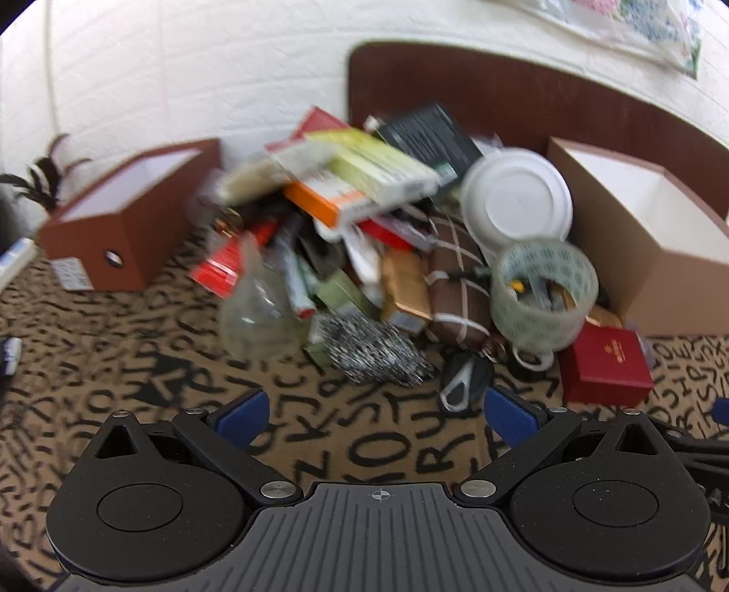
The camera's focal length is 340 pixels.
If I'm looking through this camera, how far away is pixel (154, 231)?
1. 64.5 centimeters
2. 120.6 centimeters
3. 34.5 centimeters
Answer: 3
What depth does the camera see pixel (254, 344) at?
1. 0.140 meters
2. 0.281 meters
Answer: 2
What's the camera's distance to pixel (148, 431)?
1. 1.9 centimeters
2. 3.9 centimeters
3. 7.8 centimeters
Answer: 3
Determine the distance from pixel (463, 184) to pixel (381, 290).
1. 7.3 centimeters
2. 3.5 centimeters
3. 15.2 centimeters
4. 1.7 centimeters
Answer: 3
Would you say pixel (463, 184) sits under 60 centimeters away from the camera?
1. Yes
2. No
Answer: 1
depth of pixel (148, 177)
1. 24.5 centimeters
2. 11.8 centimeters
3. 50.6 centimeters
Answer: 3
